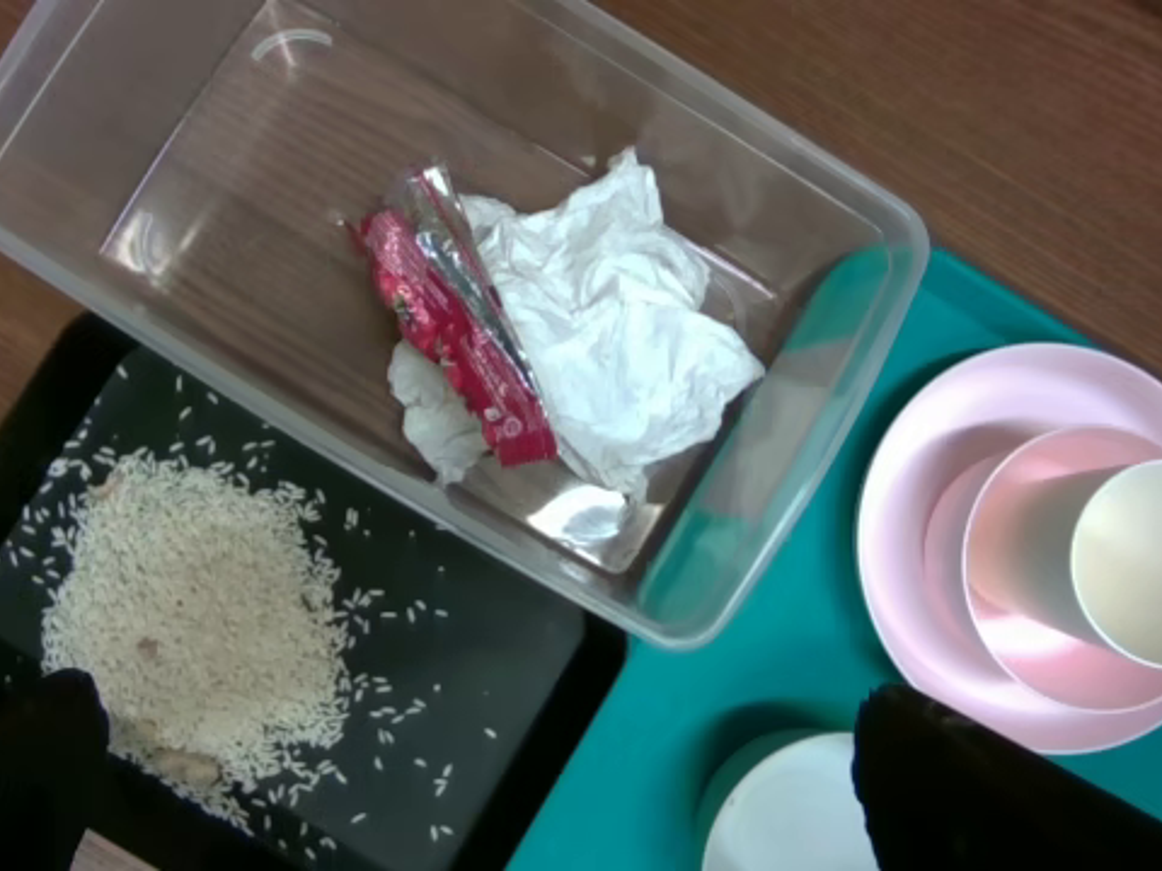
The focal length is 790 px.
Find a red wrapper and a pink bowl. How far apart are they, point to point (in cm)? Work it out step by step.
Red wrapper: pixel (461, 339), depth ≈ 32.2 cm
Pink bowl: pixel (1001, 545), depth ≈ 32.1 cm
Gap in the image plane ≈ 23.8 cm
Depth gap = 32.2 - 32.1 = 0.1 cm
Distance = √(gap in the image plane² + depth gap²) = √(23.8² + 0.1²) = 23.8 cm
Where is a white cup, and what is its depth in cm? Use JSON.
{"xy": [1160, 562], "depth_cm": 28.5}
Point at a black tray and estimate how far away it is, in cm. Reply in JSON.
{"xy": [482, 654], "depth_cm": 36.3}
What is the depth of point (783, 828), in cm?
35.9
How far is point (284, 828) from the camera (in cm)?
35.2
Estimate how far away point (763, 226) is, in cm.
34.3
